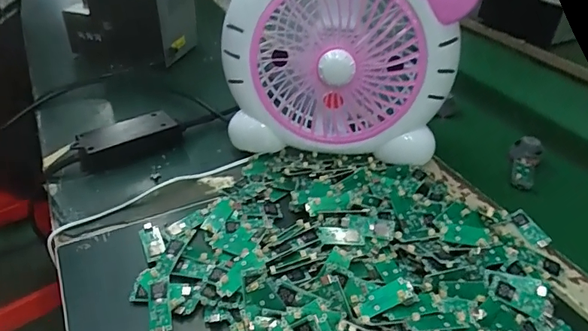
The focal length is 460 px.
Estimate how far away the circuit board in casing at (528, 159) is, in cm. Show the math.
Edge pixels: (531, 136), (516, 188)
Physical span ≈ 6.7 cm
Span in pixels = sqrt((531 - 516)^2 + (188 - 136)^2) = 54 px
Distance from the camera = focal length * physical span / span in pixels = 460 * 6.7 / 54 = 57.1 cm
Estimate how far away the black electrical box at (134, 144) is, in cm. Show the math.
Edge pixels: (80, 156), (179, 125)
Physical span ≈ 13.0 cm
Span in pixels = sqrt((179 - 80)^2 + (156 - 125)^2) = 104 px
Distance from the camera = focal length * physical span / span in pixels = 460 * 13.0 / 104 = 57.5 cm
